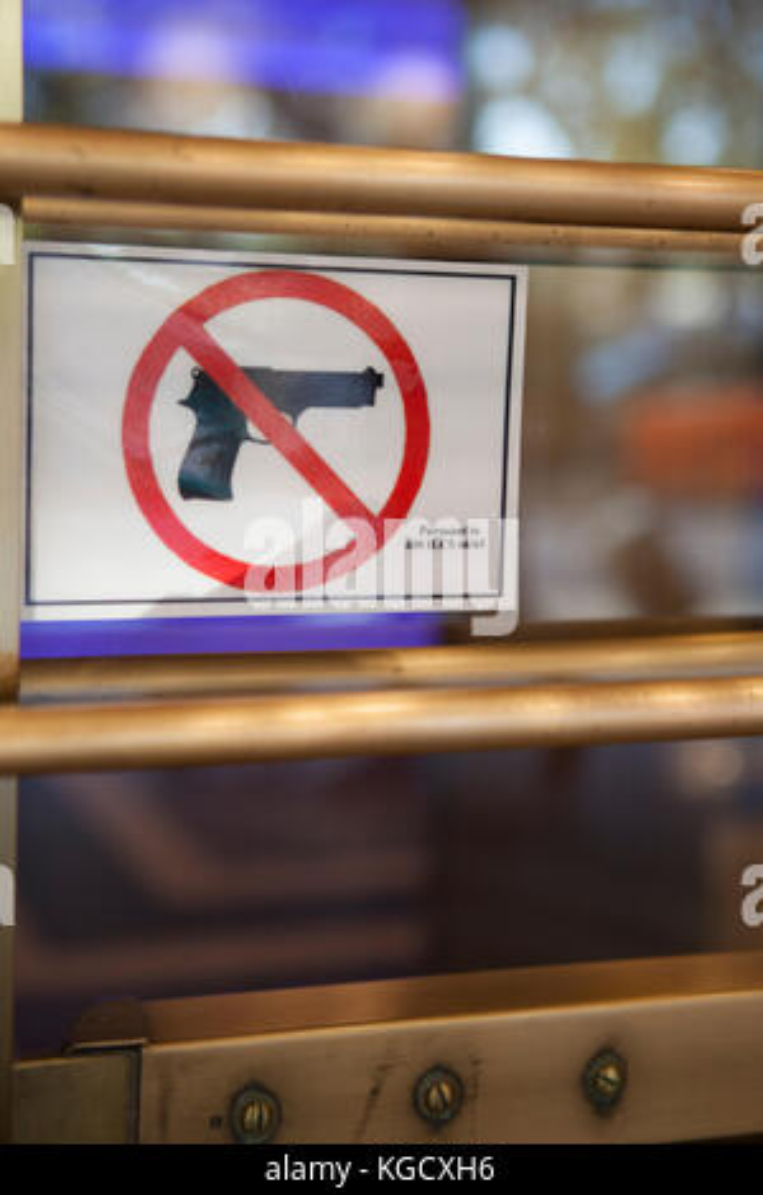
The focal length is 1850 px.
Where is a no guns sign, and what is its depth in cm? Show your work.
Position in the image: (270, 433)
Opposite edges: (31, 433), (515, 433)
Apparent size = 515 − 31 = 484 px
Actual size ≈ 21.2 cm
Distance from the camera = focal length × actual size ÷ apparent size = 1850 × 21.2 ÷ 484 = 81.0 cm
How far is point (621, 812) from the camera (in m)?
0.902
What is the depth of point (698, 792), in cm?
91.3
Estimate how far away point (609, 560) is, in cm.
86.4
